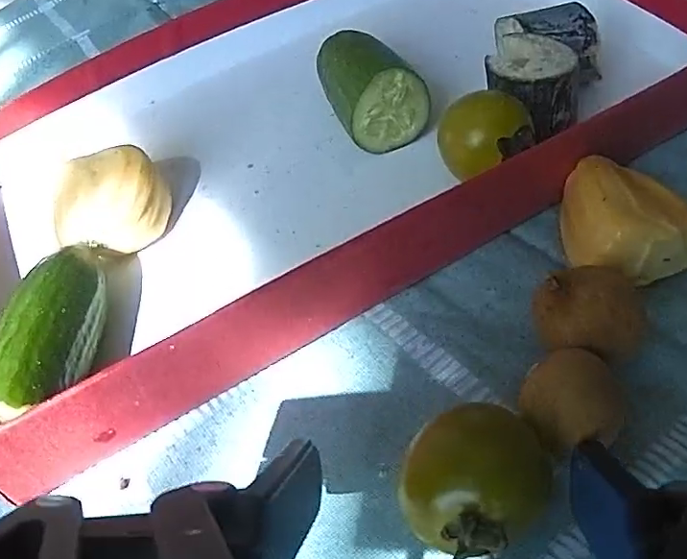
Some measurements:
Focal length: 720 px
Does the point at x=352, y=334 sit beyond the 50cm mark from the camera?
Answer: Nope
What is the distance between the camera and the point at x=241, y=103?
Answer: 31.3cm
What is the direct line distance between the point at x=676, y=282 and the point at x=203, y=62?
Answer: 24.0cm
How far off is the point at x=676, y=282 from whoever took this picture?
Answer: 20.4cm
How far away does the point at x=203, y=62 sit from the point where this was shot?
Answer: 33.4cm
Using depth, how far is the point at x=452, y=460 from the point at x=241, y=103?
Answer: 22.0cm
